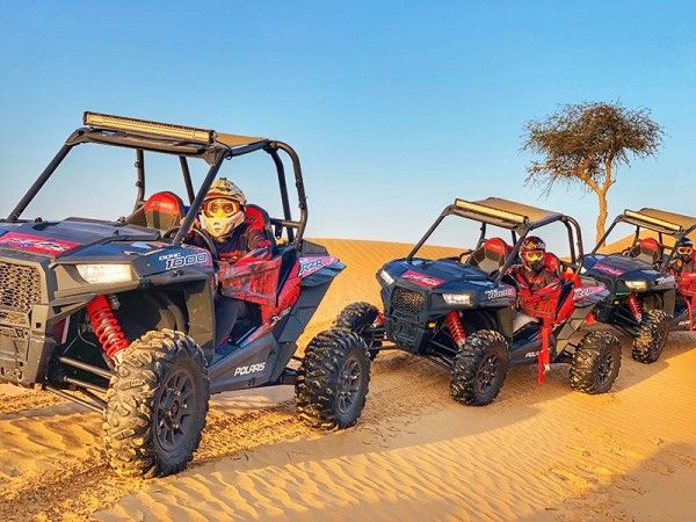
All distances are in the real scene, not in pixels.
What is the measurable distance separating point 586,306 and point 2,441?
733 centimetres

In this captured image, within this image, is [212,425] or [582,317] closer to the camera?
[212,425]

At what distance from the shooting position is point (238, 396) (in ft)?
25.5

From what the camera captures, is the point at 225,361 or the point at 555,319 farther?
the point at 555,319

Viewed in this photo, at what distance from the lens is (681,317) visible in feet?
47.9

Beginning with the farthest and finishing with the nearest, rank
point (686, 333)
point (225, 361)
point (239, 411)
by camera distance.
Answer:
point (686, 333), point (239, 411), point (225, 361)

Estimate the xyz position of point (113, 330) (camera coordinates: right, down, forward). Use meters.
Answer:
(-1.37, 0.40, 4.81)

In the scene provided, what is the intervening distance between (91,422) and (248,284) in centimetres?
152

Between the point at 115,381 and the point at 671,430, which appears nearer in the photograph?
the point at 115,381

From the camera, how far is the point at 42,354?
4410mm

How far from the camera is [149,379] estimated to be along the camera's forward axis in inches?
173

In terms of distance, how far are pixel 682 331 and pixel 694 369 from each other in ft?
6.37

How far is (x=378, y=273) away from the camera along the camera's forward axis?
9.52 m

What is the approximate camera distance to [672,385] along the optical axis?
1209cm

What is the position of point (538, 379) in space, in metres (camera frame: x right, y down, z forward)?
(2.30, 1.44, 9.96)

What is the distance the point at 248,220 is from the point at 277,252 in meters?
0.33

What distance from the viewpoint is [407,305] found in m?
9.03

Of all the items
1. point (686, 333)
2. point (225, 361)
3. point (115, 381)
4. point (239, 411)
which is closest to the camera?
point (115, 381)

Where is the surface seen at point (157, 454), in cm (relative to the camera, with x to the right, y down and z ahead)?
(-105, 106, 452)

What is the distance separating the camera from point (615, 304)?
13.2 m

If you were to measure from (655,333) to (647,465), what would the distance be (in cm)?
561

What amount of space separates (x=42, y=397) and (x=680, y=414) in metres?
7.68

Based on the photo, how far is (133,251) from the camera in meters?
4.73
